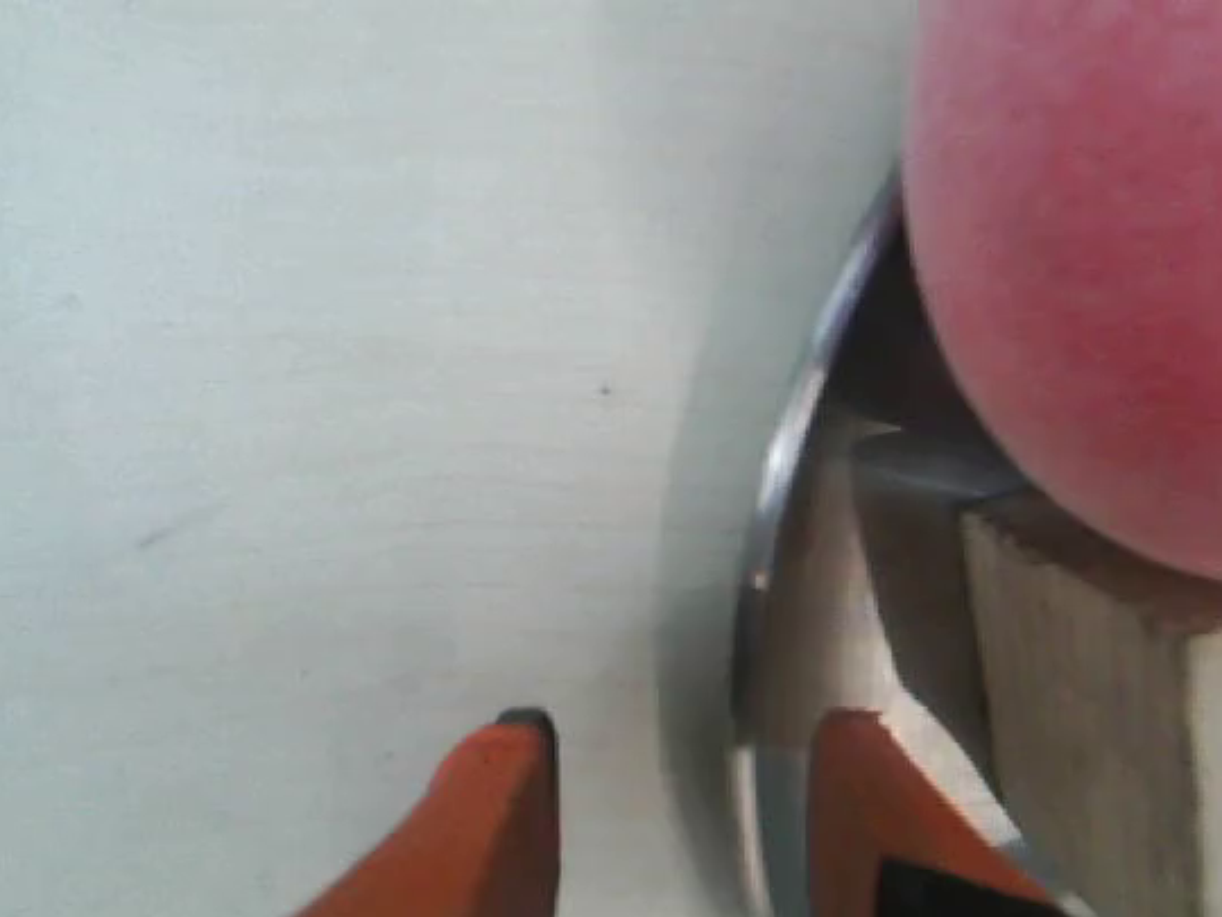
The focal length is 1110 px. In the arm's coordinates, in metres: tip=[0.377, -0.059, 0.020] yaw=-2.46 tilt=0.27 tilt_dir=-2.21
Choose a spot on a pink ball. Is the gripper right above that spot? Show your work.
Pink ball: pixel (1182, 252)
Spot straight below the gripper: (626, 658)
Error right in the picture: about 0.031 m
Error up in the picture: about 0.059 m
Picture right, in the arm's axes = (cos(yaw), sin(yaw)) = (cos(-2.46), sin(-2.46)) = (-0.777, -0.630)
Picture up, in the arm's axes = (-sin(yaw), cos(yaw)) = (0.630, -0.777)
Move = error right * picture right + error up * picture up = 0.031 * (-0.777, -0.630) + 0.059 * (0.630, -0.777) = (0.013, -0.065) m
Goal = tip + move = (0.377, -0.059) + (0.013, -0.065) = (0.390, -0.124) m
Distance to move = sqrt(0.013^2 + (-0.065)^2) = 0.066 m
Lined up (within 0.02 m)? 0.066 >= 0.02, so no
